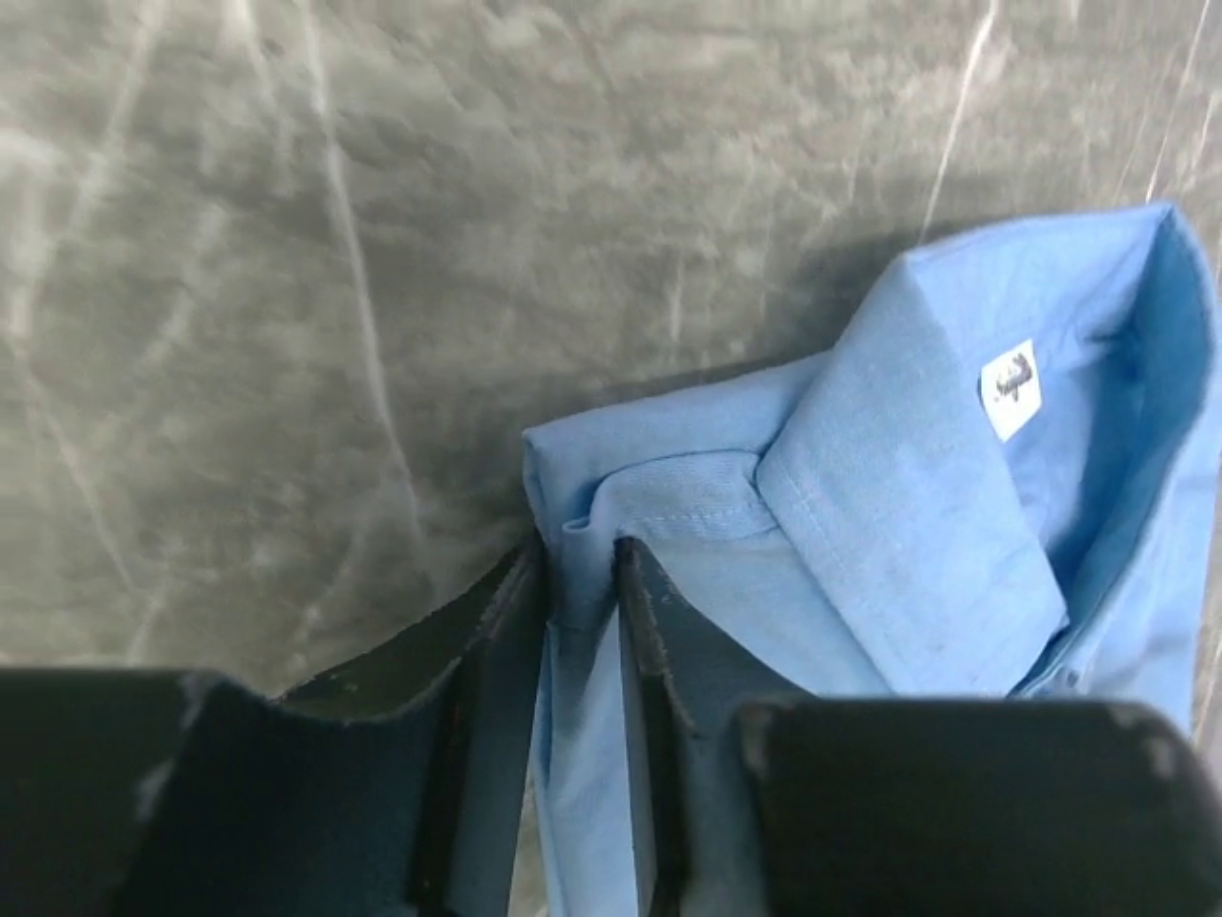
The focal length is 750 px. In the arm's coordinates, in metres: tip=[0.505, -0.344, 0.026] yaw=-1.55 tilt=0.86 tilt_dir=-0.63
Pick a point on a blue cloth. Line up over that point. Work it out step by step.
Blue cloth: pixel (833, 501)
Where the gripper would land: (578, 552)
Gap right in the image: about 0.050 m
Gap up in the image: about 0.008 m
Image right, in the arm's axes = (cos(yaw), sin(yaw)) = (cos(-1.55), sin(-1.55)) = (0.021, -1.000)
Image up, in the arm's axes = (-sin(yaw), cos(yaw)) = (1.000, 0.021)
Move = gap right * image right + gap up * image up = 0.050 * (0.021, -1.000) + 0.008 * (1.000, 0.021) = (0.009, -0.050) m
Goal = tip + move = (0.505, -0.344) + (0.009, -0.050) = (0.514, -0.394) m
Distance to move = sqrt(0.009^2 + (-0.050)^2) = 0.051 m
Lined up already (within 0.02 m)? 0.051 >= 0.02, so no
